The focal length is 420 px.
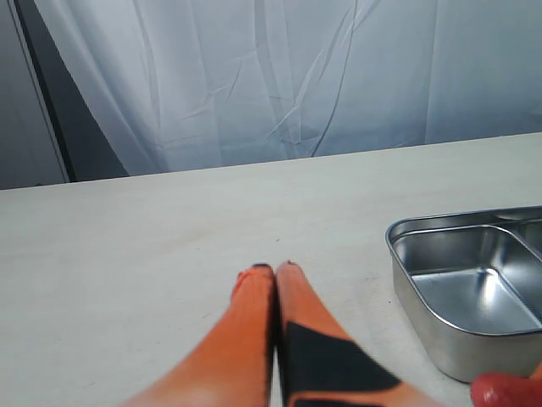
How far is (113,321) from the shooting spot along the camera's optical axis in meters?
0.402

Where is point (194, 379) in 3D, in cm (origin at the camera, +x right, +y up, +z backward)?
(-1.2, -3.0, -6.5)

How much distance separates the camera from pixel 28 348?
38.0cm

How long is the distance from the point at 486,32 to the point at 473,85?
9.3cm

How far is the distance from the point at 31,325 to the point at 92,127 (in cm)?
60.1

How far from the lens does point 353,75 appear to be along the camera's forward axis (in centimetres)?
75.7

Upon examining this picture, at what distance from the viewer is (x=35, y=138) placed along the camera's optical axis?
963 mm

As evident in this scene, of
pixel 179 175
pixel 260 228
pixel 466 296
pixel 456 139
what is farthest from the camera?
pixel 456 139

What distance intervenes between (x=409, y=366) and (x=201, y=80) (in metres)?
0.562

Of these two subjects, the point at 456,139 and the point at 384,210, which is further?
the point at 456,139

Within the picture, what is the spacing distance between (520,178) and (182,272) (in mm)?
491

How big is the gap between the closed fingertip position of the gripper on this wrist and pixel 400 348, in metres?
0.279

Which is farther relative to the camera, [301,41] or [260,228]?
[301,41]

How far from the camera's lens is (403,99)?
0.785m

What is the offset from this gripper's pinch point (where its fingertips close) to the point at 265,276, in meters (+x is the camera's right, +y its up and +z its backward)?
(-0.003, 0.009, 0.014)

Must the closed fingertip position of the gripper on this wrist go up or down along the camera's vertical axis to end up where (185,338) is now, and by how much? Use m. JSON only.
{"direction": "down", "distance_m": 0.107}

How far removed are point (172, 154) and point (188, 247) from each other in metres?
0.324

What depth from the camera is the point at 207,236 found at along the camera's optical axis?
1.708 feet

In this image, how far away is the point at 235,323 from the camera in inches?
3.31

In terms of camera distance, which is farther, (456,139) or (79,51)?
(456,139)

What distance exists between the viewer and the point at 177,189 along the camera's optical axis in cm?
64.4

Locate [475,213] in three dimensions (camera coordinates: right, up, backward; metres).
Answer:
(0.201, -0.028, -0.412)

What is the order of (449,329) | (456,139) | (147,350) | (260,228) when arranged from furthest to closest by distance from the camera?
1. (456,139)
2. (260,228)
3. (147,350)
4. (449,329)

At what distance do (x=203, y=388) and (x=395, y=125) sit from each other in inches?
31.48

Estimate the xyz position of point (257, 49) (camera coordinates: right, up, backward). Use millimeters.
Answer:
(-21, 233, -720)

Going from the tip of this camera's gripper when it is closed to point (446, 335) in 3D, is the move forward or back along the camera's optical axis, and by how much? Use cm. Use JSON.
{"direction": "forward", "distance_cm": 17.8}

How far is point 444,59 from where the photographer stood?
0.761 m
